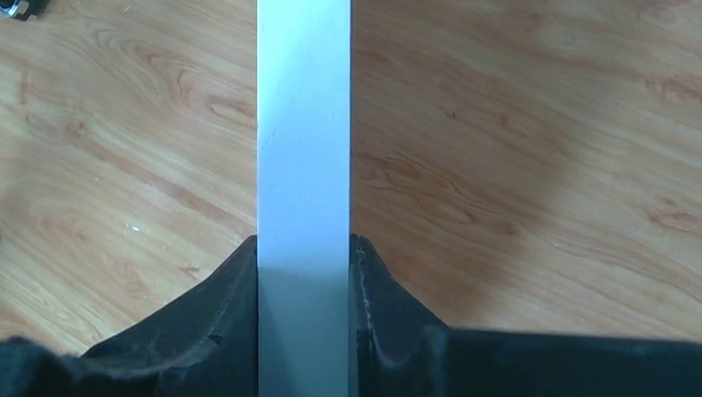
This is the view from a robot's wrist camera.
<question>Quick one: depth of the surface at [394, 74]?</question>
<answer>42.6 cm.</answer>
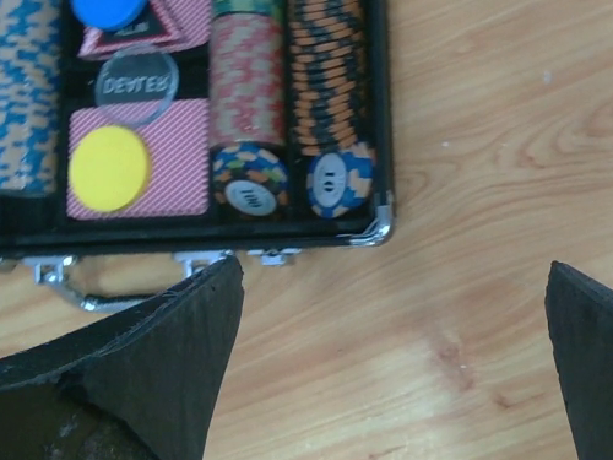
<question>Quick one: depth of the surface at [117, 309]?</question>
<answer>34.2 cm.</answer>
